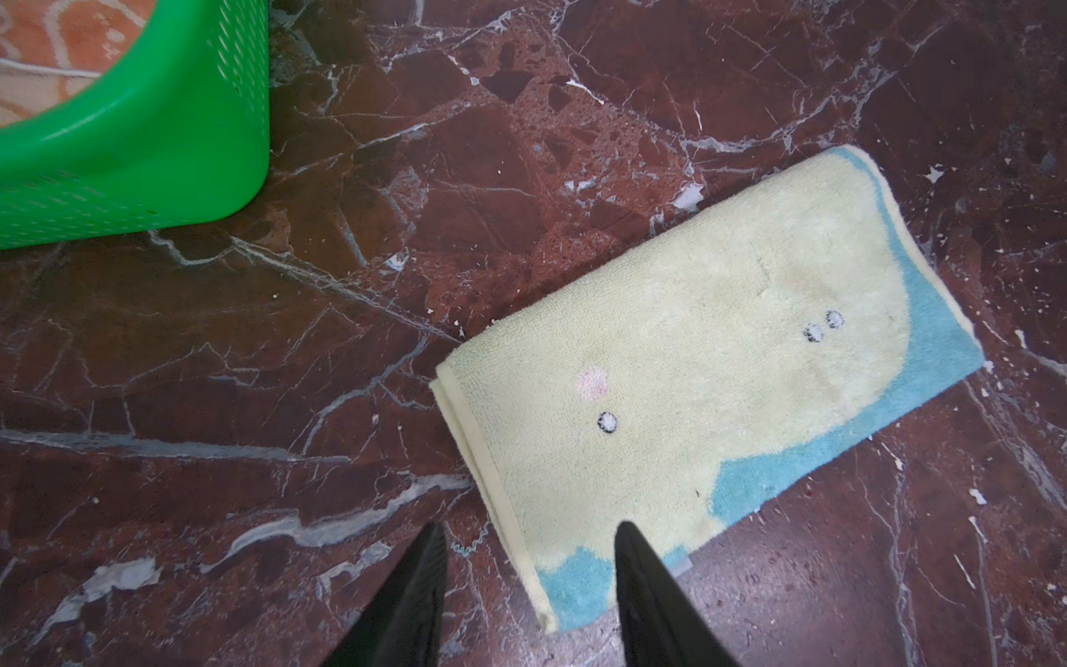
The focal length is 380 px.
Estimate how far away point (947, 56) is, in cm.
25.3
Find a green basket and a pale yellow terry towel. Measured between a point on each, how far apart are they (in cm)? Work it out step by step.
Green basket: pixel (150, 154), depth: about 14.4 cm
Pale yellow terry towel: pixel (679, 383), depth: about 18.4 cm
Gap across the image: about 23.7 cm
Depth gap = 18.4 - 14.4 = 4.0 cm
Total distance = sqrt(gap across the image^2 + depth gap^2) = sqrt(23.7^2 + 4.0^2) = 24.0 cm
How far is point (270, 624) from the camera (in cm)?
16.9
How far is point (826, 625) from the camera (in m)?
0.177
